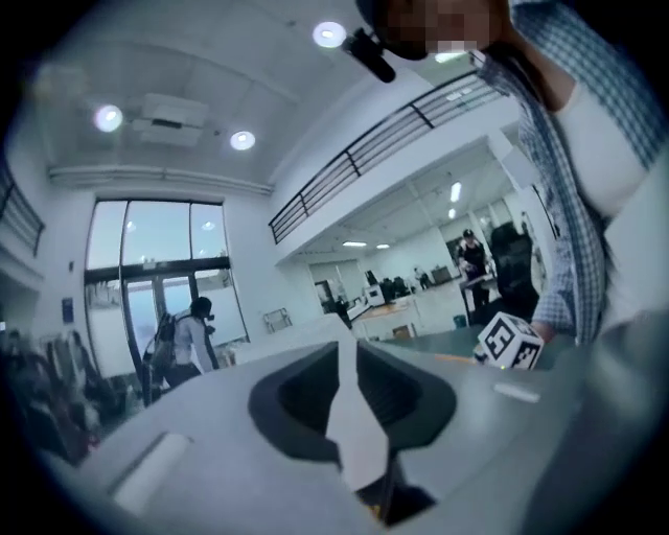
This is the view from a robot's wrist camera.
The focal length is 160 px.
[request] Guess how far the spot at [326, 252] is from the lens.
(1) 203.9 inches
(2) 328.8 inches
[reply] (1) 203.9 inches
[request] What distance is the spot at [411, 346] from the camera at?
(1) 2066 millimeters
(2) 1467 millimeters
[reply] (1) 2066 millimeters
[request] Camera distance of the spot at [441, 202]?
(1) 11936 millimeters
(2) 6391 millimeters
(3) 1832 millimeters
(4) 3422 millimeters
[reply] (4) 3422 millimeters
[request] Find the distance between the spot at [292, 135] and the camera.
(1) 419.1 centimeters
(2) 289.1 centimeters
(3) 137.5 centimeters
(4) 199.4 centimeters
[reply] (2) 289.1 centimeters
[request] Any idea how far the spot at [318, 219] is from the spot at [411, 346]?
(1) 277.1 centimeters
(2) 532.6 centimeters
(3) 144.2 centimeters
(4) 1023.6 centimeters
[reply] (1) 277.1 centimeters
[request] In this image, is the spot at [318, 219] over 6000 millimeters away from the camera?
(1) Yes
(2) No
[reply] (2) No
